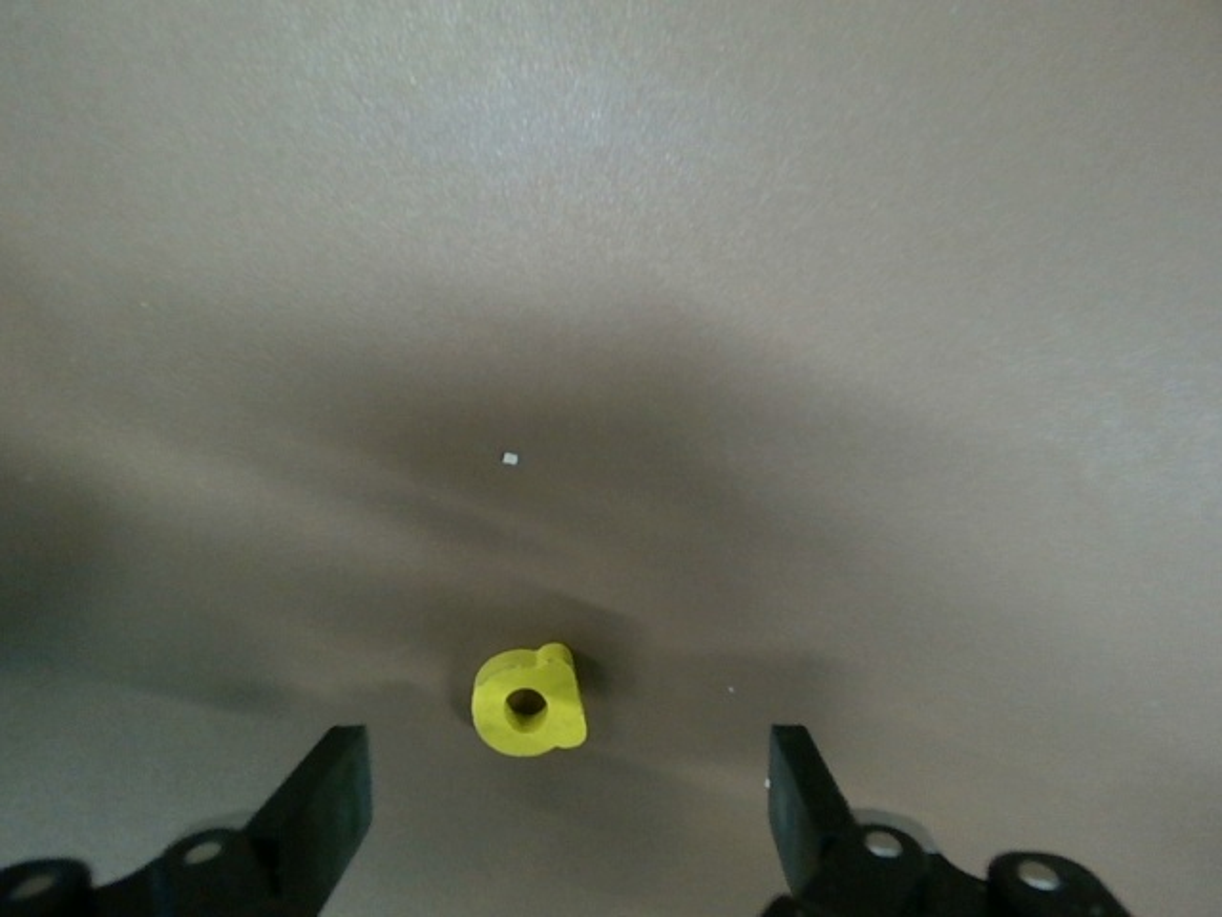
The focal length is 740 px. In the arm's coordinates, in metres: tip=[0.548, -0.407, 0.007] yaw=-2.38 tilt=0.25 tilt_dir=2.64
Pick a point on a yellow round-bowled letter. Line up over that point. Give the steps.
Yellow round-bowled letter: pixel (526, 702)
Where the gripper would land: (569, 719)
Error right in the image ≈ -0.011 m
Error up in the image ≈ 0.002 m
Image right, in the arm's axes = (cos(yaw), sin(yaw)) = (cos(-2.38), sin(-2.38)) = (-0.724, -0.690)
Image up, in the arm's axes = (-sin(yaw), cos(yaw)) = (0.690, -0.724)
Move = error right · image right + error up · image up = -0.011 · (-0.724, -0.690) + 0.002 · (0.690, -0.724) = (0.009, 0.006) m
Goal = tip + move = (0.548, -0.407) + (0.009, 0.006) = (0.557, -0.401) m
Distance to move = √(0.009² + 0.006²) = 0.011 m
Lined up before moving (within 0.02 m)? 0.011 < 0.02, so yes
